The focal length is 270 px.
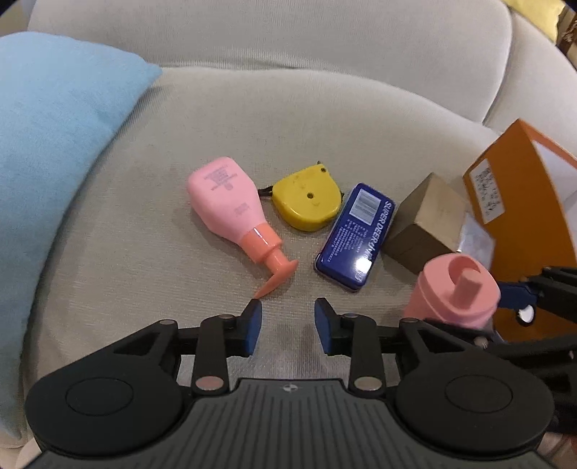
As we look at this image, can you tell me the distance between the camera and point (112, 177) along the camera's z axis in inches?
8.02

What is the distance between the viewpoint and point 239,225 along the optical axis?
0.546ft

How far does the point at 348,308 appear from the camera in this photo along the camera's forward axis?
192mm

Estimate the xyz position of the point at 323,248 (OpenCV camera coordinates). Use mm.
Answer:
(27, -2, 205)

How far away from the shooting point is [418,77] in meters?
0.329

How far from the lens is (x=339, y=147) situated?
24.9cm

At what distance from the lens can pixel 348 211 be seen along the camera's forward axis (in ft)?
0.656

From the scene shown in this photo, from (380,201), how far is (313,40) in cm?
27.0

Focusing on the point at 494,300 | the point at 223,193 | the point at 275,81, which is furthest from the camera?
the point at 275,81

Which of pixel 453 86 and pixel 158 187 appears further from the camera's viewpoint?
pixel 453 86

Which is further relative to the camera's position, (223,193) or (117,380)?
(223,193)

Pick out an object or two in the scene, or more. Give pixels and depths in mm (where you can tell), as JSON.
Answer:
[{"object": "yellow tape measure", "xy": [306, 202], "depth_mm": 195}, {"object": "blue tin", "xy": [355, 235], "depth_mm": 195}, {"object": "light blue cushion", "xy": [50, 151]}, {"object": "pink pump bottle", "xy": [234, 217], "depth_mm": 165}, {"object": "brown box", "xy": [429, 223], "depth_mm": 167}, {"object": "sofa backrest", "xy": [270, 33], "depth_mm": 279}]

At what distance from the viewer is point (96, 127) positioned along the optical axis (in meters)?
0.185

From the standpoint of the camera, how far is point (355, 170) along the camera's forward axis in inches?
9.50

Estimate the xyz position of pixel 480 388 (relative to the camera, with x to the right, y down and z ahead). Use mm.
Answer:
(50, 36, 50)

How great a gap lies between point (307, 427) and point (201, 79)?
346mm

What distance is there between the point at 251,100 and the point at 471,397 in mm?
304

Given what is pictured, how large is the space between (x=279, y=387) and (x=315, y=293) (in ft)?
0.437
